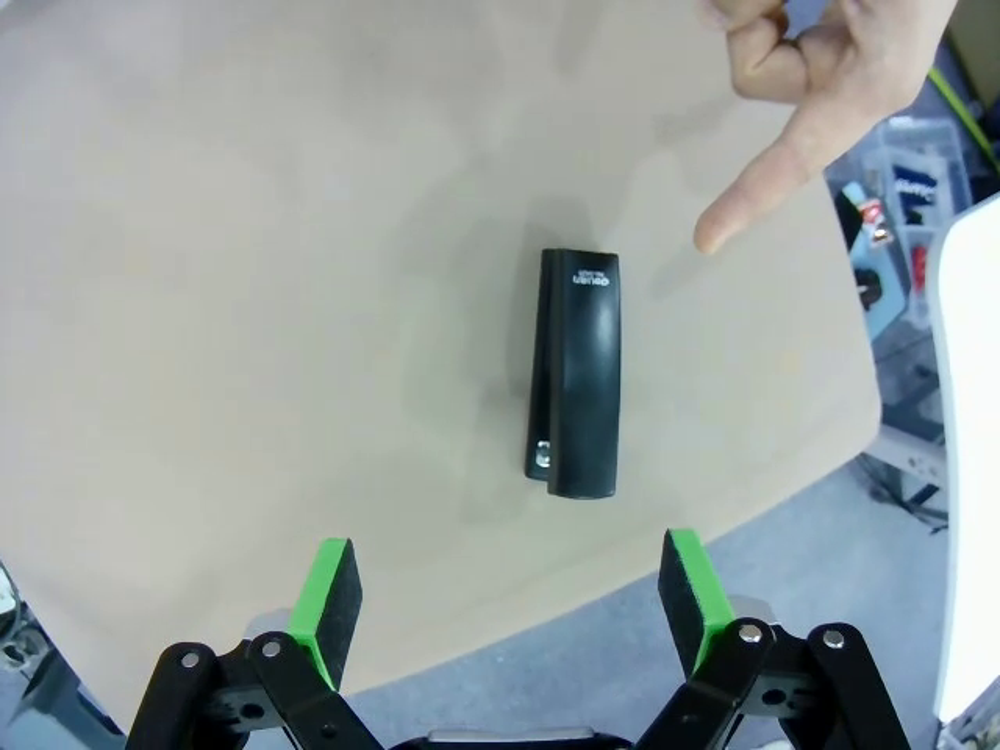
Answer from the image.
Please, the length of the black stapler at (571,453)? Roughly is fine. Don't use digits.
eleven centimetres
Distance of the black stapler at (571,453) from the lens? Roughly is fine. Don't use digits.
twenty-four centimetres
